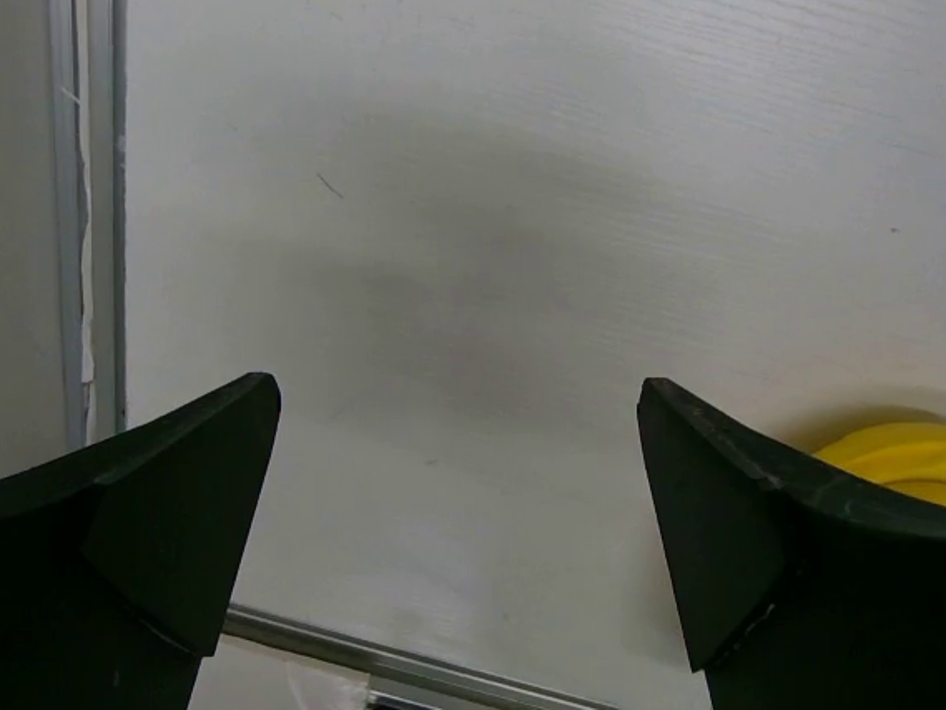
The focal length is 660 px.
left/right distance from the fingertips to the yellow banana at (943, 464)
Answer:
To line the gripper up with the yellow banana at (943, 464), it needs to move 0.177 m right.
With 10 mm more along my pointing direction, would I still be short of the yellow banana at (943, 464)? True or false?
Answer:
True.
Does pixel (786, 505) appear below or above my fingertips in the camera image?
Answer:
Pixel (786, 505) appears below the fingertips in the camera image.
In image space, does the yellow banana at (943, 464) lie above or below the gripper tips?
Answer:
In the photo, the yellow banana at (943, 464) is below the gripper tips.
